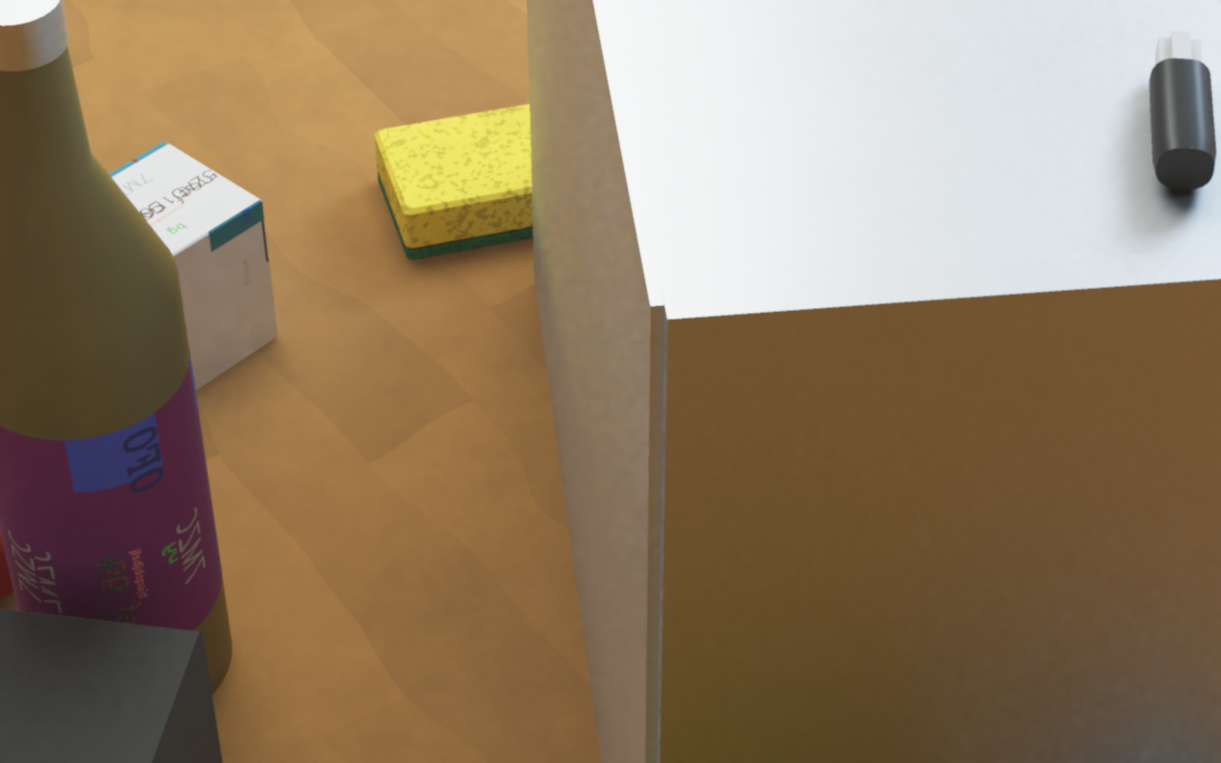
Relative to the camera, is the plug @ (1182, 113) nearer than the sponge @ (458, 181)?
Yes

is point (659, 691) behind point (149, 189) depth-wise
No

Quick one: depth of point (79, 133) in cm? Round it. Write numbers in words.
Eighty-three centimetres

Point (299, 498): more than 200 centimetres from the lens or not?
No

